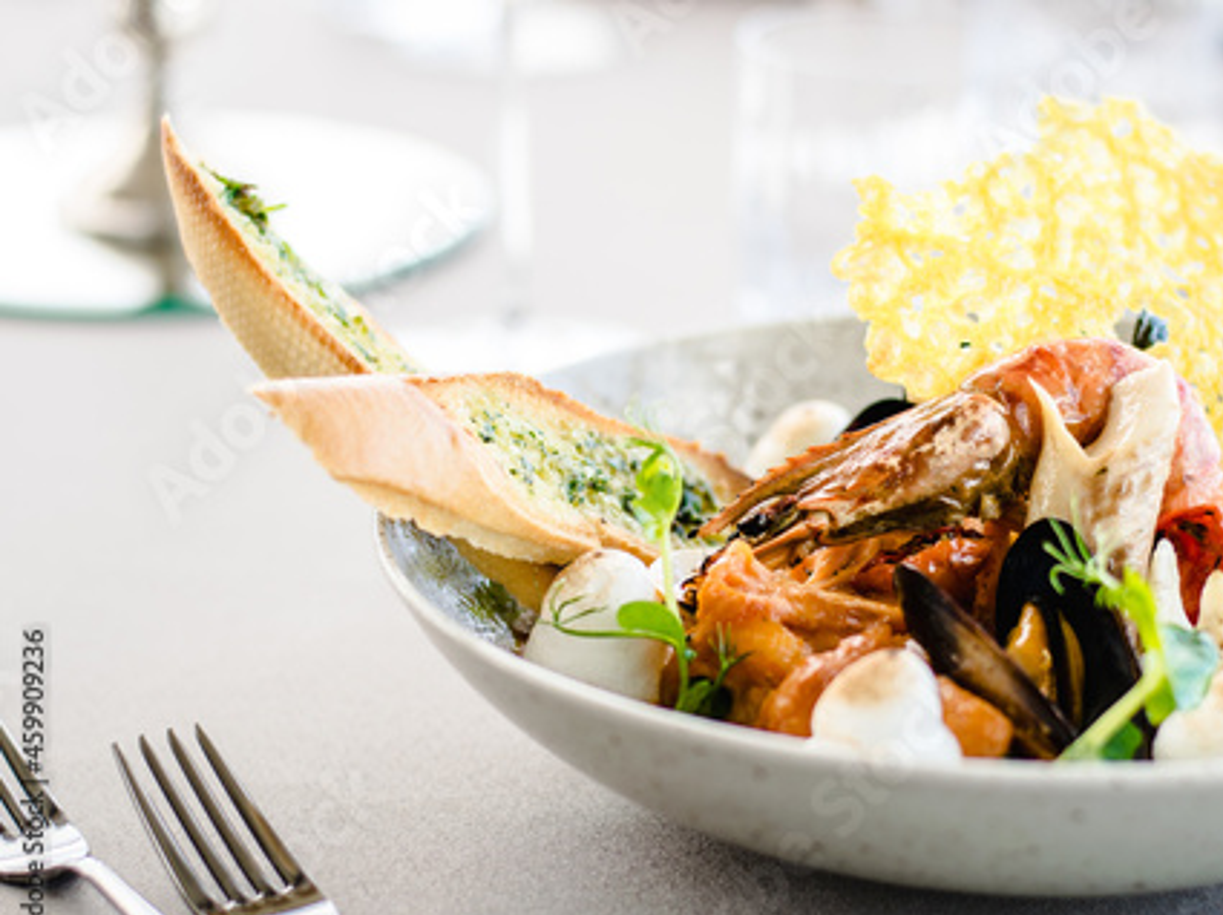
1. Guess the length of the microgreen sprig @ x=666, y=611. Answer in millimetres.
Around 58 millimetres.
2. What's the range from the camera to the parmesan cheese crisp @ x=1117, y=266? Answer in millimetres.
Around 627 millimetres.
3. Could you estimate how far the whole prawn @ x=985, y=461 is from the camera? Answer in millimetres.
Around 549 millimetres.
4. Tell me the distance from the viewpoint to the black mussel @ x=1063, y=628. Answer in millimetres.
Around 522 millimetres.
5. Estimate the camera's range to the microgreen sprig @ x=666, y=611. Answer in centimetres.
Around 53.7 centimetres.
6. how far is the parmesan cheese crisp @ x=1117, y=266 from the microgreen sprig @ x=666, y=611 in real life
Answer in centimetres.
Around 16.1 centimetres.
